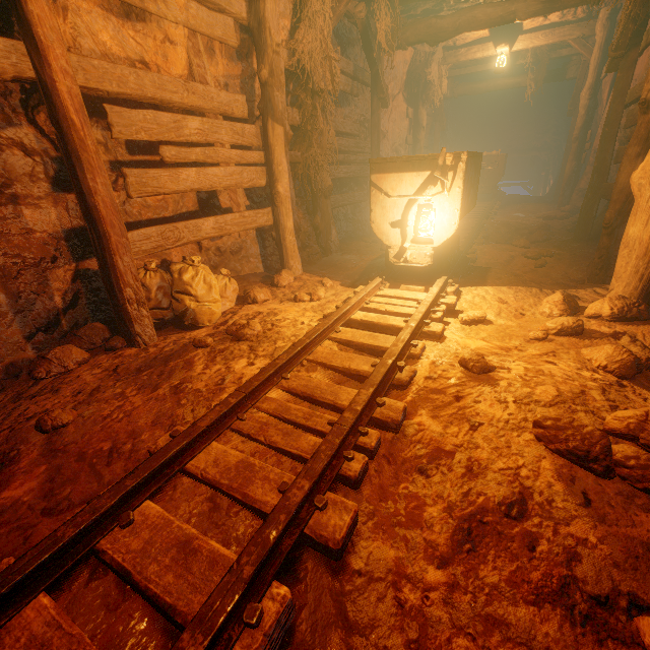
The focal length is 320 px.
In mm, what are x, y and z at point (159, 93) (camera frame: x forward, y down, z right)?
(3109, -2211, -1579)

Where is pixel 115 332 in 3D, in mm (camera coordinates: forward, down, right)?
(3350, 79, -2162)

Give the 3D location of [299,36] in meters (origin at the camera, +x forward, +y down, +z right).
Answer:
(4.53, -4.03, -0.36)

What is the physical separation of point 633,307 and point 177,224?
445cm

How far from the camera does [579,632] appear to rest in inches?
41.9

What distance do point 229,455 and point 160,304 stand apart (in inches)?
87.5

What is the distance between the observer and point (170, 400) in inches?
89.1

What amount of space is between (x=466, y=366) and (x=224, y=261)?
3882 mm

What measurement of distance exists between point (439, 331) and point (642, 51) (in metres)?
5.93

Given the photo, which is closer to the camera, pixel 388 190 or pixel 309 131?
pixel 388 190

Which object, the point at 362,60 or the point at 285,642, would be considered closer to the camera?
the point at 285,642

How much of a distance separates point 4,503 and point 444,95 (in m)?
14.4

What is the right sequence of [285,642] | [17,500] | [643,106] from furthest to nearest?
1. [643,106]
2. [17,500]
3. [285,642]

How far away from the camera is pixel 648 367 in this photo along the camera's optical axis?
2418mm

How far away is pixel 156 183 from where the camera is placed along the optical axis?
10.6ft

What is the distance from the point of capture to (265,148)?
4.46 meters

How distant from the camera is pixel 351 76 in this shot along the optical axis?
634 centimetres

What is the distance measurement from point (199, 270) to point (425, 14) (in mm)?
8105

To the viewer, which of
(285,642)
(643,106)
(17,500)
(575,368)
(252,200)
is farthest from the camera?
(252,200)

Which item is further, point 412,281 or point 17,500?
point 412,281

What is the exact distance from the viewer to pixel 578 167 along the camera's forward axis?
8.47 m

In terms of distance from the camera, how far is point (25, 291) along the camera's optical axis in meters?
2.84

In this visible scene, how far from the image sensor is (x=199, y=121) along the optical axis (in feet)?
11.6
